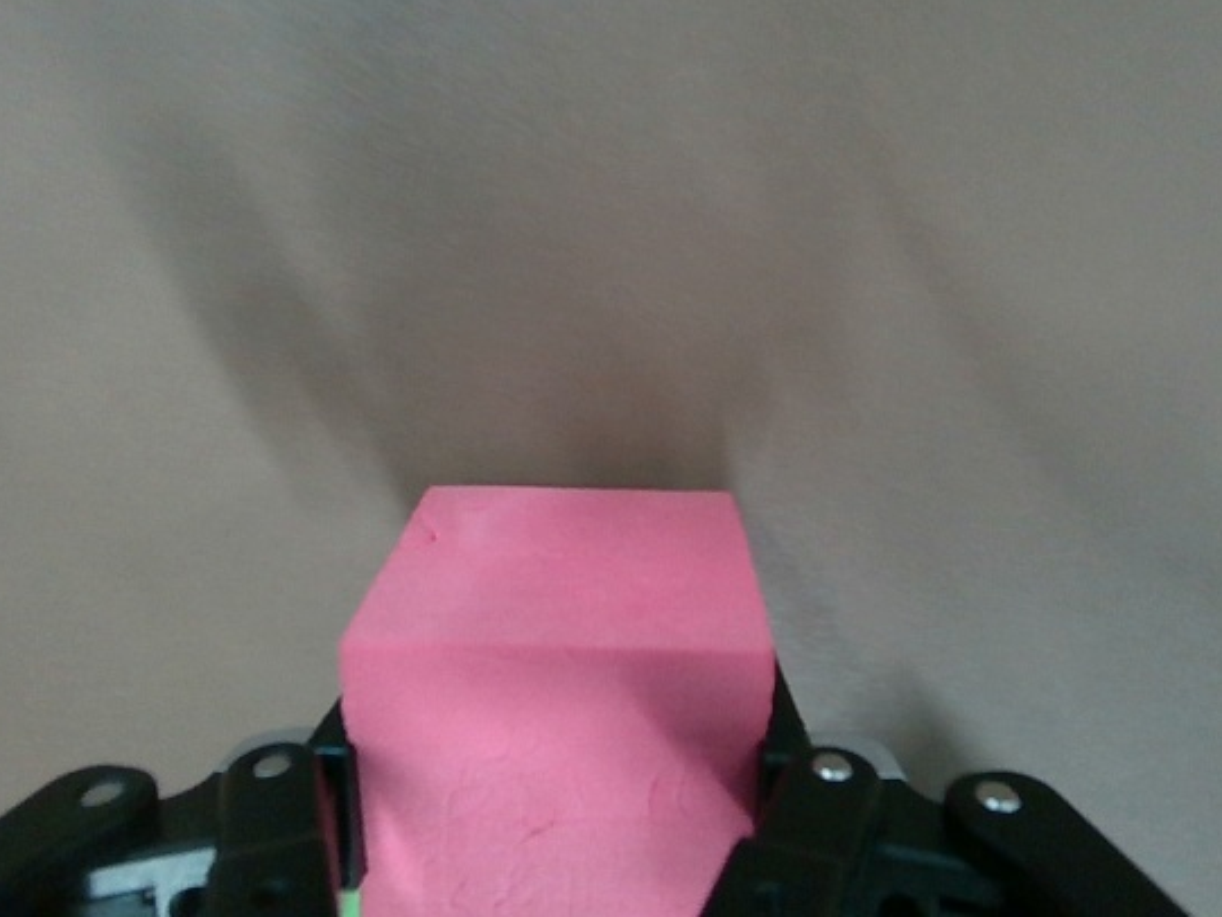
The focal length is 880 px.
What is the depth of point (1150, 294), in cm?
17.2
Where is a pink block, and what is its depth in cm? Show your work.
Location: (559, 647)
Endpoints: (344, 702), (769, 702)
Apparent span = 769 - 344 = 425 px
Real span ≈ 5.7 cm
Distance from the camera = focal length * real span / apparent span = 880 * 5.7 / 425 = 11.8 cm
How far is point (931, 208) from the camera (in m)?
0.168
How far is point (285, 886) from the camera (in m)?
0.084
